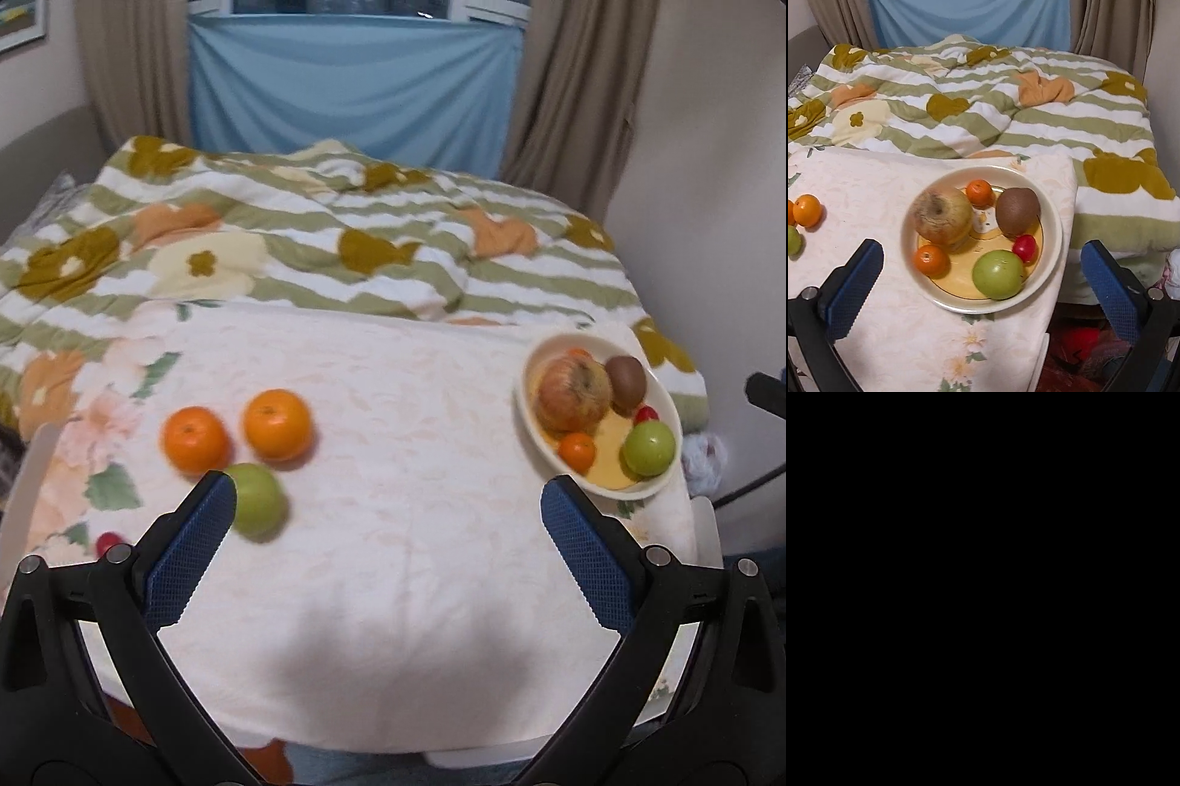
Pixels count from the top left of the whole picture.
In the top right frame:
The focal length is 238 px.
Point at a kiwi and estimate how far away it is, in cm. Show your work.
Location: (1016, 209)
Edges: (997, 223), (1038, 197)
Span in pixels = √((1038 - 997)² + (223 - 197)²) = 49 px
Actual span ≈ 5.8 cm
Distance = focal length × actual span / span in pixels = 238 × 5.8 / 49 = 28.2 cm
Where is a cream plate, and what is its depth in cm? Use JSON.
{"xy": [1051, 216], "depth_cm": 27.6}
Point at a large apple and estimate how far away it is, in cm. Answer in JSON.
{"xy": [940, 216], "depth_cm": 25.8}
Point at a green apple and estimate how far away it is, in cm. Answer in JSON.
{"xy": [997, 273], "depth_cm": 22.2}
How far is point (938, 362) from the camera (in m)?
0.205
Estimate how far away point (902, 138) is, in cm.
73.1
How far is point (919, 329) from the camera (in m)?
0.232
